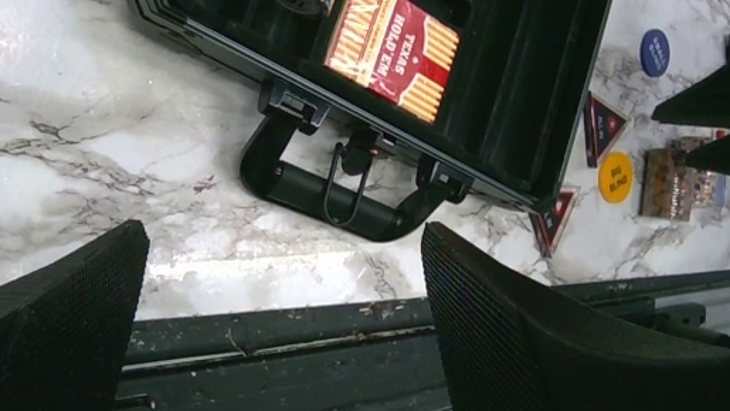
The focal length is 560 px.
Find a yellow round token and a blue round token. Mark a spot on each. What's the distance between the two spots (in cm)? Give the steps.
Yellow round token: pixel (617, 170), depth ≈ 52.3 cm
Blue round token: pixel (654, 46), depth ≈ 54.7 cm
Difference across the image ≈ 13.4 cm
Depth difference = 54.7 - 52.3 = 2.4 cm
Straight-line distance = √(difference across the image² + depth difference²) = √(13.4² + 2.4²) = 13.6 cm
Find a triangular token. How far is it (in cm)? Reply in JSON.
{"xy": [604, 124], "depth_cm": 50.5}
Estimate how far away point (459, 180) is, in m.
0.357
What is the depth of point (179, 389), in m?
0.320
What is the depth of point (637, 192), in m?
0.544
